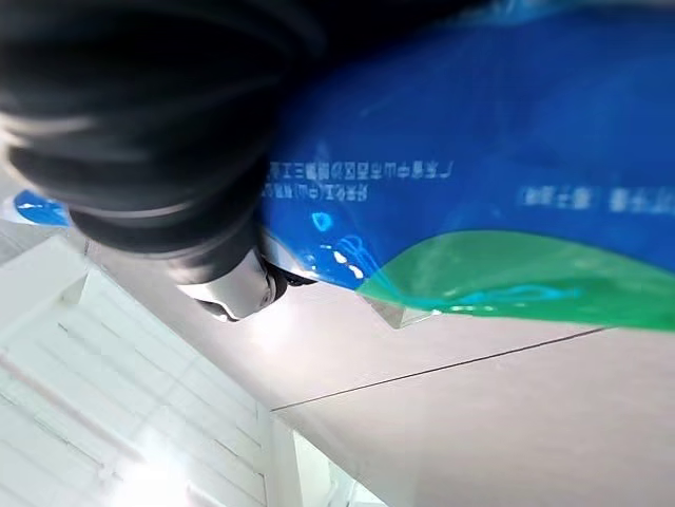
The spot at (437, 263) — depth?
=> Roughly 7.1 cm.
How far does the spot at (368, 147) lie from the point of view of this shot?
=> 6.7 cm.
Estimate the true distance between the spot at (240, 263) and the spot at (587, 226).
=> Looks like 7.1 cm.
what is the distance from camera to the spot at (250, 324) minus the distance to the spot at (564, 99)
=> 101.7 cm farther.
